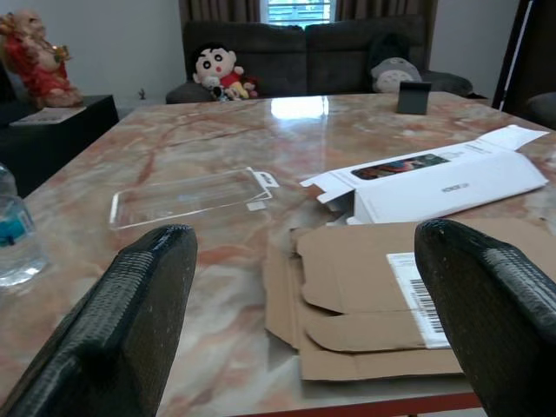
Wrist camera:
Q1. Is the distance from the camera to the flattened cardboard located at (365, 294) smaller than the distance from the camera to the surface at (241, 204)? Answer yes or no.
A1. Yes.

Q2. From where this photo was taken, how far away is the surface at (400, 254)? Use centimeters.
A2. 31.5 cm.

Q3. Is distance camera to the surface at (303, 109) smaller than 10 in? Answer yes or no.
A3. No.

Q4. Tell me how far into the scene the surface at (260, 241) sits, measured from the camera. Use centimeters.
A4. 36.5 cm.

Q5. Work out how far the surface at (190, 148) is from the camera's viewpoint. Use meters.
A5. 0.638 m.

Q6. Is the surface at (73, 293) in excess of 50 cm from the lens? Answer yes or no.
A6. No.

